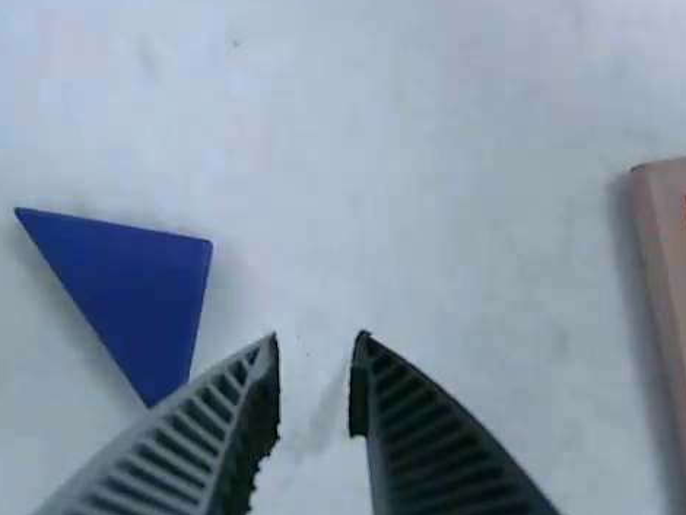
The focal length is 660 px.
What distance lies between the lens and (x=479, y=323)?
6.40 inches

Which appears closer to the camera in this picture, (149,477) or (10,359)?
(149,477)

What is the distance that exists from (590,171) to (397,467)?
0.103m

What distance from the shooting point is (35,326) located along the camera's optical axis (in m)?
0.155

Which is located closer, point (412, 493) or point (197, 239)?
point (412, 493)

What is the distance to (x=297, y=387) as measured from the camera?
158 millimetres

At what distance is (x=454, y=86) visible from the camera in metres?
0.165

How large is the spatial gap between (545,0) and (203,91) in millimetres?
89

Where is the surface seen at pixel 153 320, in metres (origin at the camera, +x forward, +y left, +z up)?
(0.149, 0.043, -0.014)

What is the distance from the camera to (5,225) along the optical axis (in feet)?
0.510

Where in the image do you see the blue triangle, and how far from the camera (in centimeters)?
(136, 288), 14.9 centimeters

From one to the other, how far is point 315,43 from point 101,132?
0.188 feet

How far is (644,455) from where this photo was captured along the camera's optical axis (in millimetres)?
164

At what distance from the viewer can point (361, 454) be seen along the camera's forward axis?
0.518ft

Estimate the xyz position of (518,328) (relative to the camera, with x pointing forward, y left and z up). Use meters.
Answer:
(0.163, -0.043, -0.017)

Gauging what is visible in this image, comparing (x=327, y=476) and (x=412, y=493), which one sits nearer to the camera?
(x=412, y=493)

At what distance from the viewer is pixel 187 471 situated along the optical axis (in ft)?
0.301

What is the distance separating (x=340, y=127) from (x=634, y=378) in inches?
3.72
